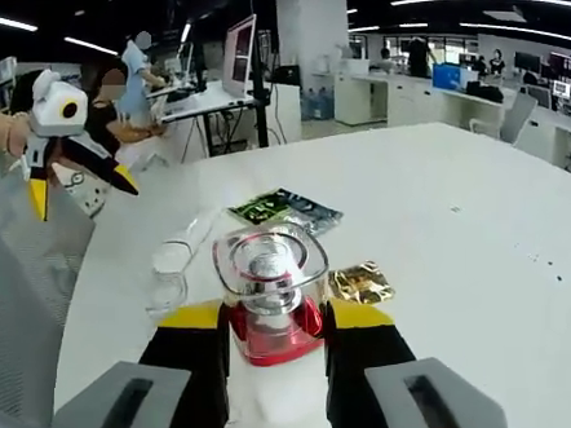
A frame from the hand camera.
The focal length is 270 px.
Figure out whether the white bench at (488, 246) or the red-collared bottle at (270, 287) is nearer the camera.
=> the red-collared bottle
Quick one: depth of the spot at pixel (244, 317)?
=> 9.9 cm
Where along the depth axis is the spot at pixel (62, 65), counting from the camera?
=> 346.1 cm
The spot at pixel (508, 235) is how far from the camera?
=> 32.9 cm
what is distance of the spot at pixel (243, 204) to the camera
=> 47.7 cm
